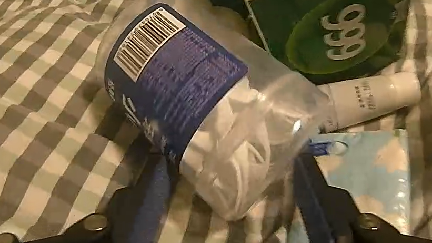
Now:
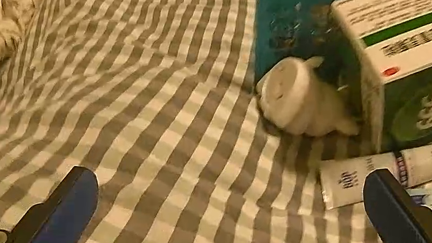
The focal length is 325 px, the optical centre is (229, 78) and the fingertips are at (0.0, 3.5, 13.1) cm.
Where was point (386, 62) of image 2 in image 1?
out of view
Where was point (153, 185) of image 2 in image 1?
out of view
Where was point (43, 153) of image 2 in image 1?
out of view
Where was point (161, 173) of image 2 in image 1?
[6, 114]
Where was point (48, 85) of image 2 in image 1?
out of view
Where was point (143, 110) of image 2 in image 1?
[8, 52]
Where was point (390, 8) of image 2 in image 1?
out of view
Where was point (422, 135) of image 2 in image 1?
[341, 67]
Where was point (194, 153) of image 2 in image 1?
[52, 95]
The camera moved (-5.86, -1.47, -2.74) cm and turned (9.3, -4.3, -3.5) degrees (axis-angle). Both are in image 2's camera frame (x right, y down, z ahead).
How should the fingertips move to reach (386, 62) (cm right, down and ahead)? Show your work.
In image 1: out of view, so can't triangulate
Depth by eye ~ 15.9 cm
Right of the camera ~ 8.4 cm
Down from the camera ~ -0.8 cm
From the fingertips = (right, down, depth) - fingertips = (8.4, -0.8, 15.9) - (0.0, 3.5, 13.1) = (8.4, -4.3, 2.8) cm
Between the fingers? no
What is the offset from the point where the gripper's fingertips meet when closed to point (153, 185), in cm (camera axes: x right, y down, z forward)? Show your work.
In image 1: out of view, so can't triangulate
Depth by eye ~ 14.2 cm
Right of the camera ~ -3.5 cm
Down from the camera ~ 5.0 cm
From the fingertips = (right, down, depth) - fingertips = (-3.5, 5.0, 14.2) - (0.0, 3.5, 13.1) = (-3.5, 1.5, 1.1) cm
Between the fingers? maybe
